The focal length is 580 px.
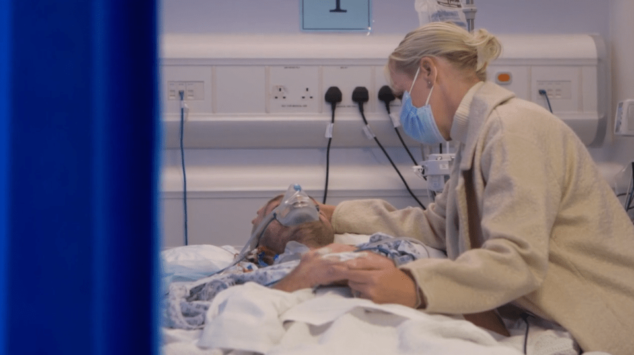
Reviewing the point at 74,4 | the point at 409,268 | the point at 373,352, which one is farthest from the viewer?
the point at 409,268

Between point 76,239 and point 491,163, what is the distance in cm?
104

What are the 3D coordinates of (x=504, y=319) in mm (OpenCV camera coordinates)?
(439, 331, 1349)

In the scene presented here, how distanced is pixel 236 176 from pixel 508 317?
176 cm

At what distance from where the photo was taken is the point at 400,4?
9.76 ft

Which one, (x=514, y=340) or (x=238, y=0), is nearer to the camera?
(x=514, y=340)

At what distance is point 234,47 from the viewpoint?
9.23 ft

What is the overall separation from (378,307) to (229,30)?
84.8 inches

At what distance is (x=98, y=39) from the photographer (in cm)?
30

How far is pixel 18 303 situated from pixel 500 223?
98cm

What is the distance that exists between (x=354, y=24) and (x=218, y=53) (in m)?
0.77

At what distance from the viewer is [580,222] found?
1.26m

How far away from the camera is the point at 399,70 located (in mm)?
1612

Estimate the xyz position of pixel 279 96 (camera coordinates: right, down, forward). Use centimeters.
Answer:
(-18, -40, 283)

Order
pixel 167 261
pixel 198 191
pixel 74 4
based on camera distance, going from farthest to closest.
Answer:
pixel 198 191 > pixel 167 261 > pixel 74 4

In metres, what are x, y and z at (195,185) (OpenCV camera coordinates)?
(-0.59, 0.04, 2.79)

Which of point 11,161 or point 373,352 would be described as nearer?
point 11,161

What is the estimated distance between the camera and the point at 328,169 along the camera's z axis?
9.37 feet

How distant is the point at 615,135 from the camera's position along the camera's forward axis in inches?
115

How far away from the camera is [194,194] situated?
2.77 meters

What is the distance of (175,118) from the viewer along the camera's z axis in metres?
2.78

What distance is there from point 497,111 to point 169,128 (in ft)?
6.10

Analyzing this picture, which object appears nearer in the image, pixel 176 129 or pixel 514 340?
pixel 514 340
